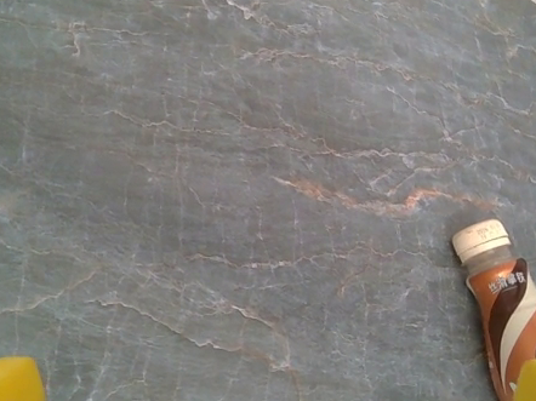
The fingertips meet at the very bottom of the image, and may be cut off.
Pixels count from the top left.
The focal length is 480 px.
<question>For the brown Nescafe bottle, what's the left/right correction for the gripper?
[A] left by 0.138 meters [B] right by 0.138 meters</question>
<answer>B</answer>
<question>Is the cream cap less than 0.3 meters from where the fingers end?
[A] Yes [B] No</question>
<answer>A</answer>
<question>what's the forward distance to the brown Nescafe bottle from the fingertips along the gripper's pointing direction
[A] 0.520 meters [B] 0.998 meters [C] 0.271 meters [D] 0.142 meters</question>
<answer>D</answer>
